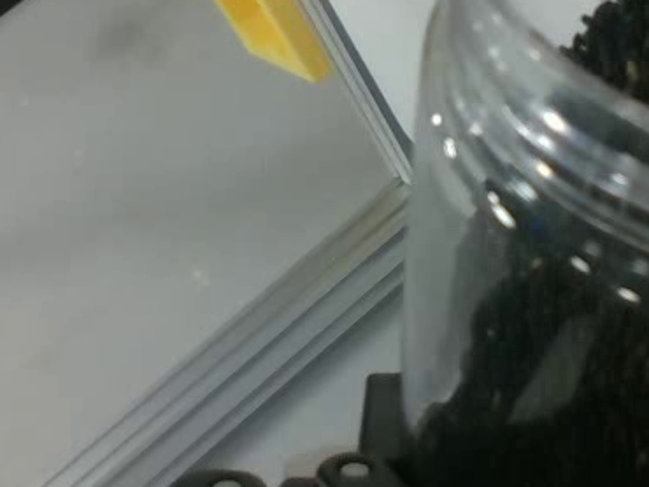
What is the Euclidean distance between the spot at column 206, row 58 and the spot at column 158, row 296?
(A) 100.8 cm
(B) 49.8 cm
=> B
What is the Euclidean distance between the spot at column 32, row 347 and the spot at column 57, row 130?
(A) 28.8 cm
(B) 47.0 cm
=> B
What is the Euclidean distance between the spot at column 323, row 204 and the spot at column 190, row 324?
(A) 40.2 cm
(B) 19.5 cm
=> B
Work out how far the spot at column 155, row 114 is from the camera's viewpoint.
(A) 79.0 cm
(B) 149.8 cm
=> B
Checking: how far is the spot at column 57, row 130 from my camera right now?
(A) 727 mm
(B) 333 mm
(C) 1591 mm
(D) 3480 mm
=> C
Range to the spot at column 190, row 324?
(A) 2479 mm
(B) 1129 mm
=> B
